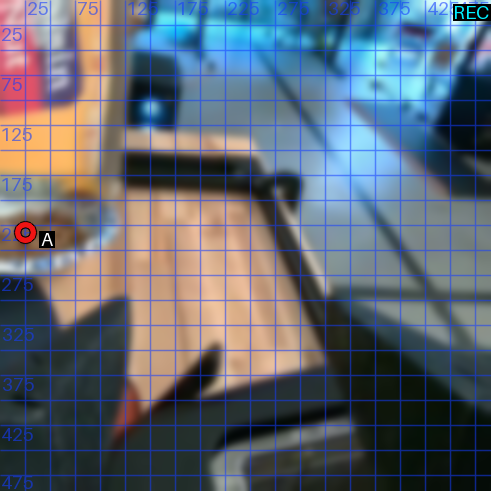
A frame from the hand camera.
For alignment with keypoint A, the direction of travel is left.
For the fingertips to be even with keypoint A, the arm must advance 0.371 metres.
